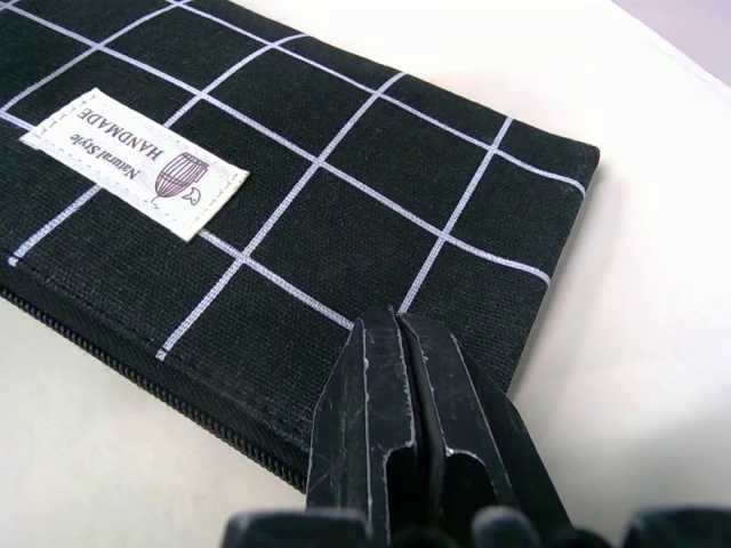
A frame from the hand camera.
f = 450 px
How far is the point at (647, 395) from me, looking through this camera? ~11.1 centimetres
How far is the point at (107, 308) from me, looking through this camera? ~9.9 centimetres
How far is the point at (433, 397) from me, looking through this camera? ~6.5 centimetres
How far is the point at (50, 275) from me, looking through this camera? ~10.2 centimetres
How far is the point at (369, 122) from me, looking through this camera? ~13.6 centimetres
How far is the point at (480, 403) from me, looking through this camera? ~6.5 centimetres
